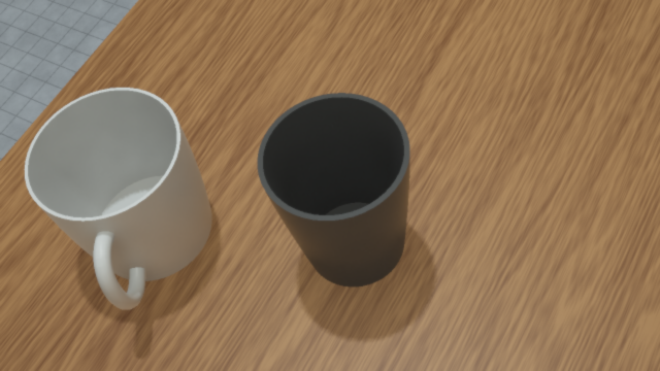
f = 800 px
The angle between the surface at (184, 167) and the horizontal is 89°.
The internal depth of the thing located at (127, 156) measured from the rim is 9 cm.
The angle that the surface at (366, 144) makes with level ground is 84°.
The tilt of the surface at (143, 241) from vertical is 3°.
